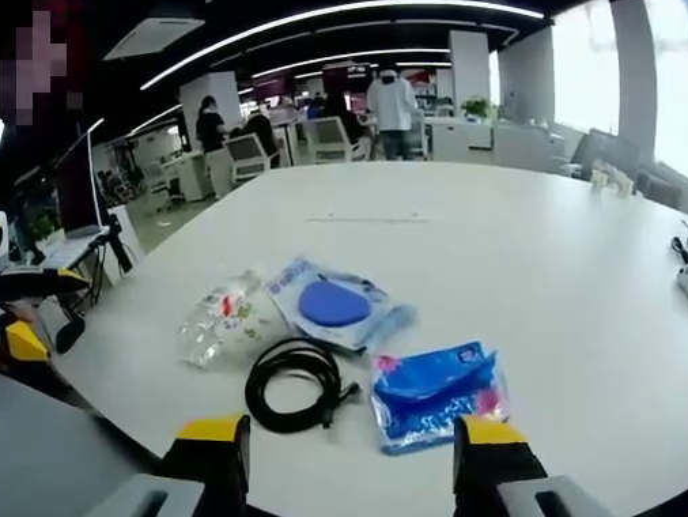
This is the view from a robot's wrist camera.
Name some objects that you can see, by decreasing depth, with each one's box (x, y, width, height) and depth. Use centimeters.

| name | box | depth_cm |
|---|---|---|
| office chair | [226, 133, 53, 51] | 266.8 |
| office chair | [408, 113, 22, 48] | 262.6 |
| green potted plant | [461, 97, 28, 23] | 261.7 |
| computer monitor | [226, 136, 35, 26] | 259.2 |
| office chair | [306, 117, 64, 48] | 256.8 |
| blue plastic package | [266, 257, 149, 95] | 37.3 |
| clear plastic bag | [266, 256, 149, 96] | 36.0 |
| coiled black cable | [245, 337, 114, 97] | 32.6 |
| clear plastic bag | [178, 271, 113, 96] | 31.7 |
| blue plastic package | [371, 341, 138, 115] | 25.1 |

